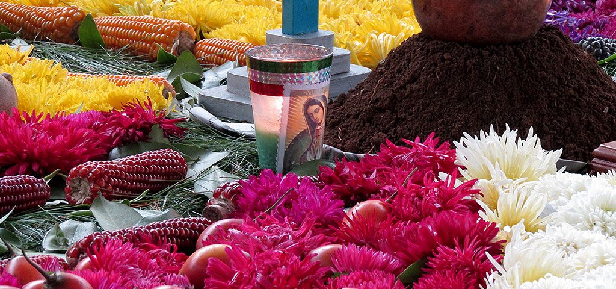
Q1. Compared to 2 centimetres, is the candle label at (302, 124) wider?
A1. yes

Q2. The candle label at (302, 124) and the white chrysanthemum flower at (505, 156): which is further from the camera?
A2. candle label

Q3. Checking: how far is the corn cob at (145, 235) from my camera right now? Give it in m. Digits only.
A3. 0.756

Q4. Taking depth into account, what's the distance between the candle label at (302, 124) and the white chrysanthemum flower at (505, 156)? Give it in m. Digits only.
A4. 0.227

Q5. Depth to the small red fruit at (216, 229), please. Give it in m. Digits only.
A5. 0.741

